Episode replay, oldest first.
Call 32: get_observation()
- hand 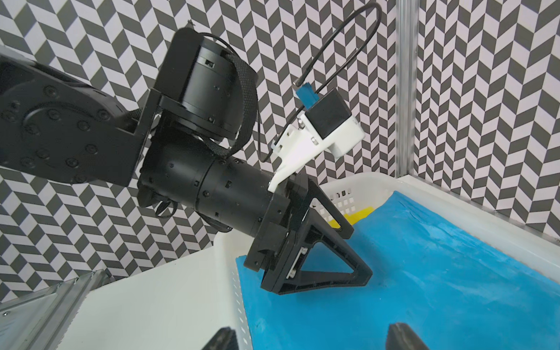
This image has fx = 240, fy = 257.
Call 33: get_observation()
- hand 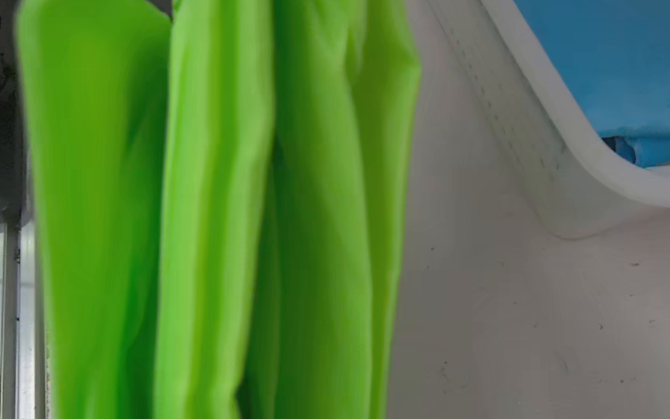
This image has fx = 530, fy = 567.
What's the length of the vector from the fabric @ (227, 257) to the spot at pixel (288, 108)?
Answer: 20mm
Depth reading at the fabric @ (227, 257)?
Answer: 63mm
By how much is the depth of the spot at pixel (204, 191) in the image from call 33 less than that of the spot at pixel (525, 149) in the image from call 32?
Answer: 310mm
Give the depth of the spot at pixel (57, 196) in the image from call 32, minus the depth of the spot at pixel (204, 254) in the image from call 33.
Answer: 371mm
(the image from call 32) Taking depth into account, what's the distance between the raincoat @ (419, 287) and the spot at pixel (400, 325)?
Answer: 208mm
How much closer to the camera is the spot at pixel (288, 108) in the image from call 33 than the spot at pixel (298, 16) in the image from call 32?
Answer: 405mm
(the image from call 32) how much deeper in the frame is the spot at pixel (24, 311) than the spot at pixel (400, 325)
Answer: 322mm
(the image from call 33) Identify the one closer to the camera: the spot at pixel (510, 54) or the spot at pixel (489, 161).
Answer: The spot at pixel (510, 54)
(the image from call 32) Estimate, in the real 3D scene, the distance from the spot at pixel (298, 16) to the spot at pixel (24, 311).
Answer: 693mm
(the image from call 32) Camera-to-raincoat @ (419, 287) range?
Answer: 252mm
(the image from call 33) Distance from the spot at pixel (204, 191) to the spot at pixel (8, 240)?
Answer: 290mm
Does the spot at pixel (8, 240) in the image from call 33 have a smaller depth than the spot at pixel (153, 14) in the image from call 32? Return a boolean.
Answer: True
